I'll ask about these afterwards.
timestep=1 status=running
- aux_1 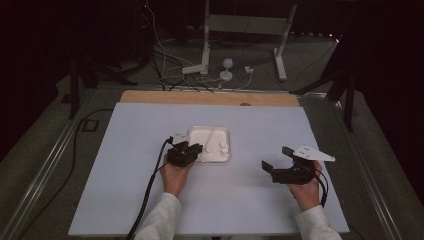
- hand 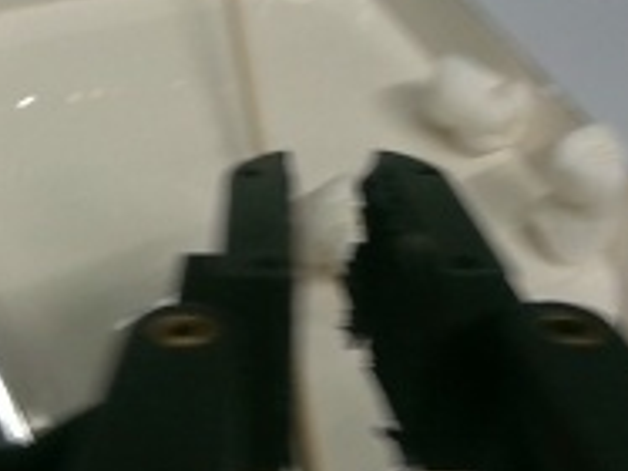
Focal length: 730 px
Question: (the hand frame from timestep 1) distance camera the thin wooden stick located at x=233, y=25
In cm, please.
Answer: Close to 19.4 cm.

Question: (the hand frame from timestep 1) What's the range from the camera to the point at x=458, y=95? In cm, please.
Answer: I'd estimate 18.5 cm.

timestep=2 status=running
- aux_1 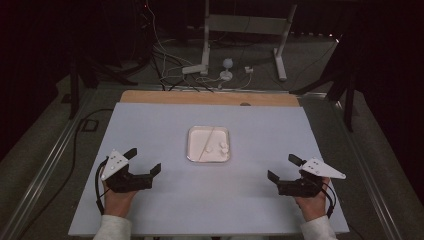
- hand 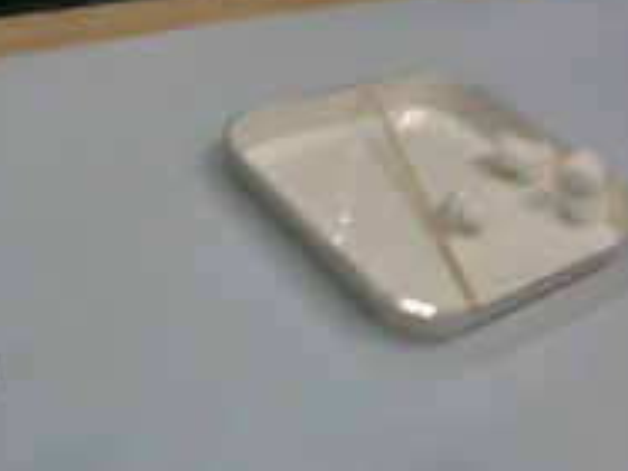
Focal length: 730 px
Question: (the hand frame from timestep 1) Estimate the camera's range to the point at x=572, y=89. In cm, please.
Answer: Depth: 22.7 cm.

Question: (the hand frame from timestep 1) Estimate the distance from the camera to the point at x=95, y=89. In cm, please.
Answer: 16.6 cm or so.

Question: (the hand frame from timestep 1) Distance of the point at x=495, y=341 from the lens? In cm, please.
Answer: That's 7.6 cm.

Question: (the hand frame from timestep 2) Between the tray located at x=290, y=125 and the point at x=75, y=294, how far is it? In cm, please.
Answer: It's about 14.3 cm.

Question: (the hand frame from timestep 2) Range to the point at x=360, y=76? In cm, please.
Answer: Roughly 42.7 cm.

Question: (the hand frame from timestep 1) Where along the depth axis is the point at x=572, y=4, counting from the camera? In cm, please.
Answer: It's 25.6 cm away.

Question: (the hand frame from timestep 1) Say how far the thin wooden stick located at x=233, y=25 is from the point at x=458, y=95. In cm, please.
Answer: My estimate is 6.3 cm.

